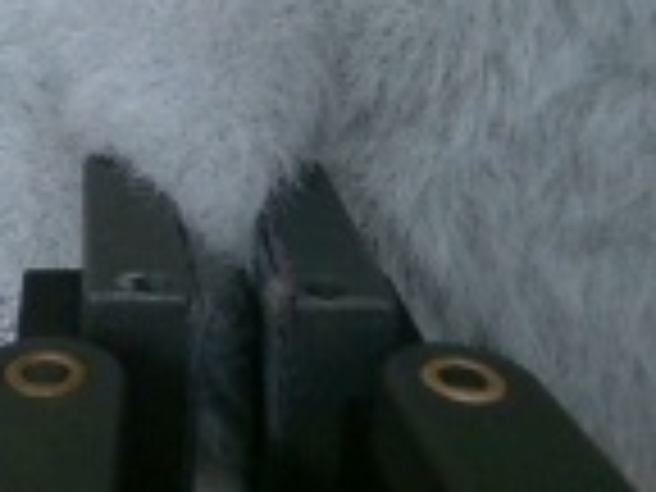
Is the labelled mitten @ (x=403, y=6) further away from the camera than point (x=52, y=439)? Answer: yes
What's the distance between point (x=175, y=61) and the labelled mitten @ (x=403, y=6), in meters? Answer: 0.033
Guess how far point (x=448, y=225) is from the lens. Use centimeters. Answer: 12.4
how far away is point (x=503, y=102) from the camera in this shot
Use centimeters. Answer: 12.9
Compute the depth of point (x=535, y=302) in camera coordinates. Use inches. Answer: 4.9
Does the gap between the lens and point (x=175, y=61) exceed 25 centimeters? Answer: no
